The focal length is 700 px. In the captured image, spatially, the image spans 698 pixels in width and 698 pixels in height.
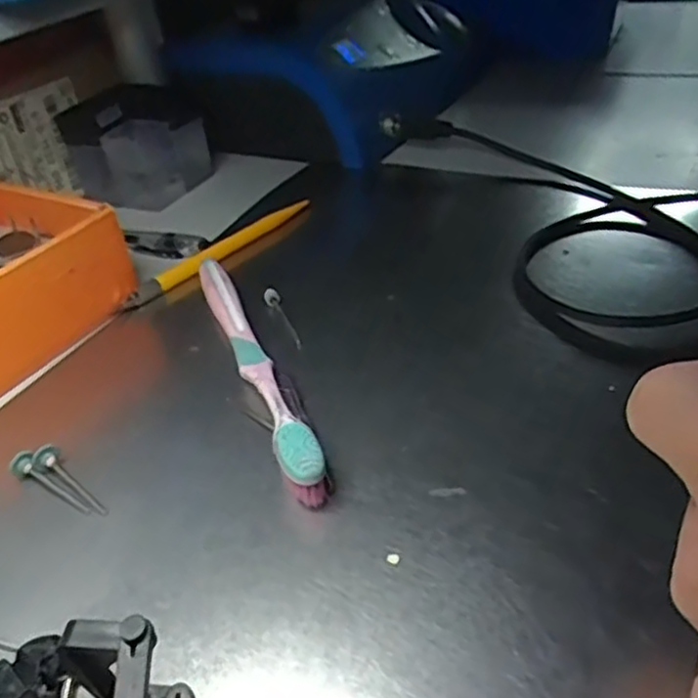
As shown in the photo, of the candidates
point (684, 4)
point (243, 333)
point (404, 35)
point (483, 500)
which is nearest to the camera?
point (483, 500)

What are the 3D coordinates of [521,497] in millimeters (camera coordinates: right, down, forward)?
(57, 49, 229)

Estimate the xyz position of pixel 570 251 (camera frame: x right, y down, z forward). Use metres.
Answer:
(0.111, -0.049, 0.348)

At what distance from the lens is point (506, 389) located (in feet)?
0.89

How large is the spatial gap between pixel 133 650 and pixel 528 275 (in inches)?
9.51

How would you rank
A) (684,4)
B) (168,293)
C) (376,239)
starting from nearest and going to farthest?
(168,293), (376,239), (684,4)

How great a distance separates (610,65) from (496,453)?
1.513 ft

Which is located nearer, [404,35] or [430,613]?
[430,613]

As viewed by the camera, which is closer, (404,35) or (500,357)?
(500,357)

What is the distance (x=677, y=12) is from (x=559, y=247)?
622 millimetres

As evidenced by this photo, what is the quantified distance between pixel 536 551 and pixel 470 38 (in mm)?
492

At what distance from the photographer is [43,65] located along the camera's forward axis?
1.447 feet

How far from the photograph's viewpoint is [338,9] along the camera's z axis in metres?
0.68

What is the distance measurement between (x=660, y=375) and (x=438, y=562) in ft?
0.34

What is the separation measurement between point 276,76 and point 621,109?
0.26 meters

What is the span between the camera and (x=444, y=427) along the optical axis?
25.7 cm

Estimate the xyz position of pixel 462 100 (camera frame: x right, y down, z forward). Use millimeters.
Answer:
(93, -203, 567)

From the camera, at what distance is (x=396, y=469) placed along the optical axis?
0.800ft

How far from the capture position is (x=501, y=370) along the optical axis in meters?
0.28

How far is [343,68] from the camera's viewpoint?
471mm

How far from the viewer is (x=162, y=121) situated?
0.47 metres

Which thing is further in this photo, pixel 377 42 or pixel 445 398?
pixel 377 42

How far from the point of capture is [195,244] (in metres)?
0.40
